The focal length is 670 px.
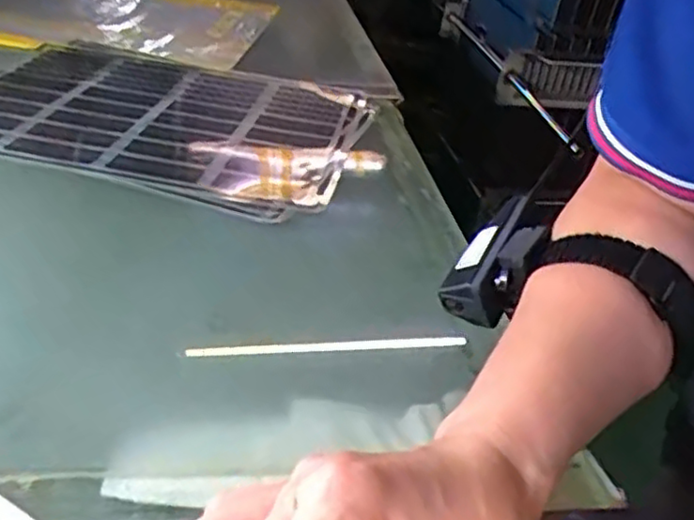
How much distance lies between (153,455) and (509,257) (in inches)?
7.59

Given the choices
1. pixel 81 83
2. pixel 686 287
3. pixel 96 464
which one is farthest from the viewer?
pixel 81 83

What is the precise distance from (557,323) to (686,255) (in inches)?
2.93

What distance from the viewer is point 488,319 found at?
34.3cm

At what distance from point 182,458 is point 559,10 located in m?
0.950

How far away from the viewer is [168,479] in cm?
27.5

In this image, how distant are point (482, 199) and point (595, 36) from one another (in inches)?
11.89

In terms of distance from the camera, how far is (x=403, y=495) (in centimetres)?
20.2

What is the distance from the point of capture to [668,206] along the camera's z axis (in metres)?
0.315

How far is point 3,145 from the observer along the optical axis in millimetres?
505

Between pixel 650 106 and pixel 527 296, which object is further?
pixel 527 296

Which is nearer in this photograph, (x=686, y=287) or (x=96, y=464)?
(x=96, y=464)

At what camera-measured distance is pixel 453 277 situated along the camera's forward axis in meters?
0.352

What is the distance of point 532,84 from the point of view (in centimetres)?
105.7

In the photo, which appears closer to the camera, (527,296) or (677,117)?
(677,117)

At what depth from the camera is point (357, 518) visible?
0.191 m

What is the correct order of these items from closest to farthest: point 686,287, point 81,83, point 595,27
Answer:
point 686,287
point 81,83
point 595,27

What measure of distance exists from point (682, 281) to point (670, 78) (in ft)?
0.294

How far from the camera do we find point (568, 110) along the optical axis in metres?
1.109

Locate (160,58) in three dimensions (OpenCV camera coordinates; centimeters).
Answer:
(-19.7, -21.1, 70.5)

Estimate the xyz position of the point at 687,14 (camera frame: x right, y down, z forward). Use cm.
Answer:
(12.3, -8.9, 25.2)

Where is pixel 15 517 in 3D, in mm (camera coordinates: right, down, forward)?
(-125, 97, 243)

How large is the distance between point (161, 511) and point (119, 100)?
17.00 inches
